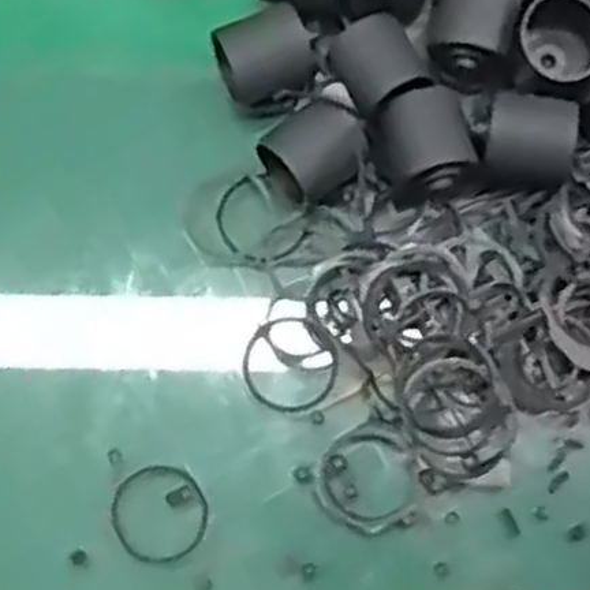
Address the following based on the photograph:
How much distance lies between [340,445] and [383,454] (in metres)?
0.015

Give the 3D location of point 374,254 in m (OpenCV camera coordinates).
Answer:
(0.029, -0.015, 0.381)

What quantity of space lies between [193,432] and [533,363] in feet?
0.404

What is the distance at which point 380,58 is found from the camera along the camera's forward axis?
1.220 ft

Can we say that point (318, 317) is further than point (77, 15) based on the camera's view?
No

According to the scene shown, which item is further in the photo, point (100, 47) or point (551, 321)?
point (100, 47)

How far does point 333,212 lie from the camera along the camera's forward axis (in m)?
0.391

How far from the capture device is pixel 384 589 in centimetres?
36.5

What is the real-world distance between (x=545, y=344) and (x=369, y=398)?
65 mm

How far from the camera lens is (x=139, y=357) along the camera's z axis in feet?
3.328

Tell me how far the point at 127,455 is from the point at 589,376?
6.54 inches

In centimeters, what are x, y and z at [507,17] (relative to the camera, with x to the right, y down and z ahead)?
(7.5, -9.8, 37.6)

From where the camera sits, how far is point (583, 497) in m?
0.371

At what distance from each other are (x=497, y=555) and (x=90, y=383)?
0.156 meters

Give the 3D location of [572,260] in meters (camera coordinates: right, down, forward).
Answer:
(0.098, -0.012, 0.377)

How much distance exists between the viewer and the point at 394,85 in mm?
367

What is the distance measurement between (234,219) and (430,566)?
0.468 ft

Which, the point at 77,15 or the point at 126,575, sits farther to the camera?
the point at 77,15

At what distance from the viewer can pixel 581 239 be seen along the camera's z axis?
1.232 ft

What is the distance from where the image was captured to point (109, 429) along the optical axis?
37.4 cm

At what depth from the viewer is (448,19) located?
38.6cm
